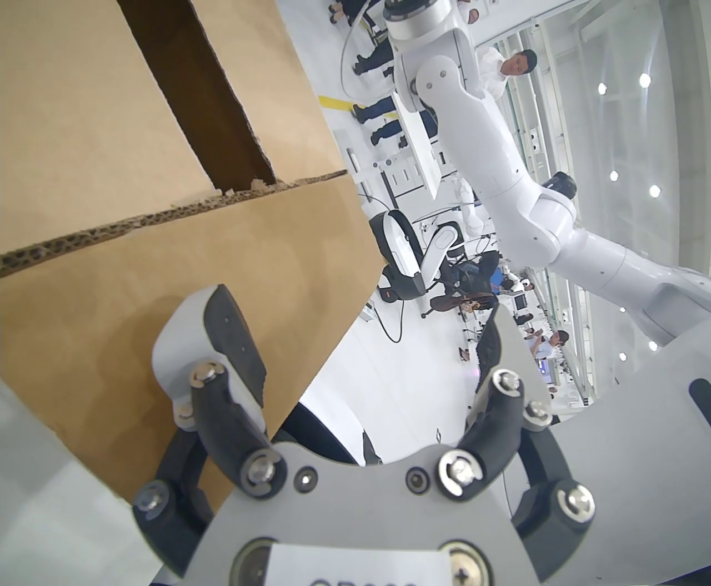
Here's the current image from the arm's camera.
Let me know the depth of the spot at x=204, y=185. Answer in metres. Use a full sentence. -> The spot at x=204, y=185 is at a depth of 0.134 m.
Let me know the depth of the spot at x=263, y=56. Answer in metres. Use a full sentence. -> The spot at x=263, y=56 is at a depth of 0.209 m.
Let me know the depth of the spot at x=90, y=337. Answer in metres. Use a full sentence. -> The spot at x=90, y=337 is at a depth of 0.084 m.
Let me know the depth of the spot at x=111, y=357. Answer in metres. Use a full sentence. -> The spot at x=111, y=357 is at a depth of 0.088 m.
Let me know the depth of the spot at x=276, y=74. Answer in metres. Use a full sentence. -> The spot at x=276, y=74 is at a depth of 0.220 m.
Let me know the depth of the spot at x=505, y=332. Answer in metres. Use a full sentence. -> The spot at x=505, y=332 is at a depth of 0.100 m.
